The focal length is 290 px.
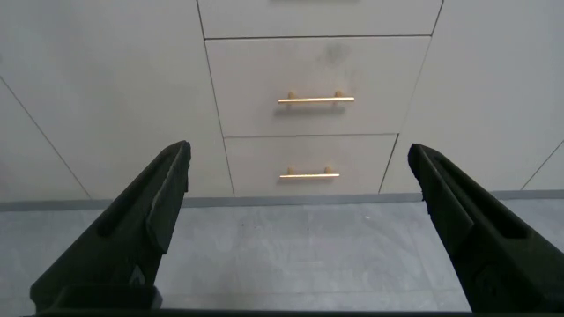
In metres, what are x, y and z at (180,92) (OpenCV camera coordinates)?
(-0.205, -0.131, 0.590)

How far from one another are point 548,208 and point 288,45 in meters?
0.947

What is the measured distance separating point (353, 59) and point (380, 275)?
0.528m

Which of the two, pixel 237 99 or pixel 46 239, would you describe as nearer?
pixel 237 99

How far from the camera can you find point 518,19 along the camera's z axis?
0.512 metres

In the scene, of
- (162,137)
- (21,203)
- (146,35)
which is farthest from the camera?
(21,203)

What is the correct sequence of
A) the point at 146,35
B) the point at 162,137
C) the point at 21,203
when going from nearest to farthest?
1. the point at 146,35
2. the point at 162,137
3. the point at 21,203

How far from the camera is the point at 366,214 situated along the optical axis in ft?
2.774

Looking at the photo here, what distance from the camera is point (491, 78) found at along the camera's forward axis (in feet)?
1.958

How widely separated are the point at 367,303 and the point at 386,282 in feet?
0.243

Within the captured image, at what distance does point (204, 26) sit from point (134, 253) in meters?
0.483

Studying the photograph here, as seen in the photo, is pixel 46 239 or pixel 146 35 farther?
pixel 46 239

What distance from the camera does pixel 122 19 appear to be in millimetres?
483

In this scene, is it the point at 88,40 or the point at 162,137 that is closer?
the point at 88,40

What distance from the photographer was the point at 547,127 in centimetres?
70.1

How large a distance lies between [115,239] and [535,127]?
91.3 centimetres

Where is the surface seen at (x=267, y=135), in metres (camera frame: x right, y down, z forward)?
(-0.032, -0.050, 0.683)

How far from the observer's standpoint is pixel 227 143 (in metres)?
0.698

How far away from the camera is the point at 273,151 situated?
722mm

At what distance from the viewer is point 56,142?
682 millimetres

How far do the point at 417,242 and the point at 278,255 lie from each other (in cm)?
38.1

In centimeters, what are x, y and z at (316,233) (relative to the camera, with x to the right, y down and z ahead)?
(10.0, 21.7, 80.7)

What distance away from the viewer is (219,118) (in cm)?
64.2
